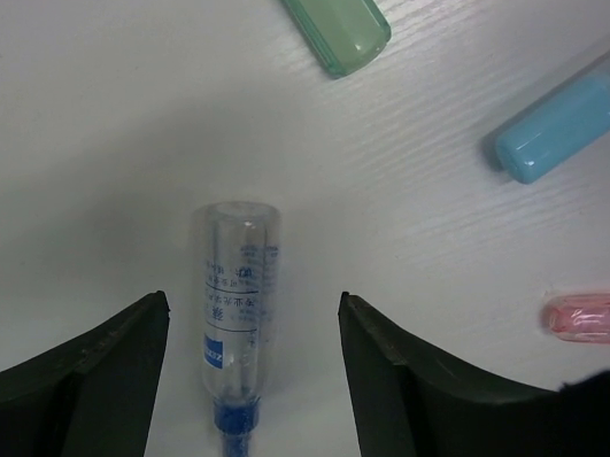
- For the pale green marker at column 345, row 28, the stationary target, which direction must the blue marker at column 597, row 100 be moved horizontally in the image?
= left
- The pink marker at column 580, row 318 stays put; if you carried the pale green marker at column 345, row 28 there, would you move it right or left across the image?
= right
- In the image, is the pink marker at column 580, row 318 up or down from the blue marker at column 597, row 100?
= down
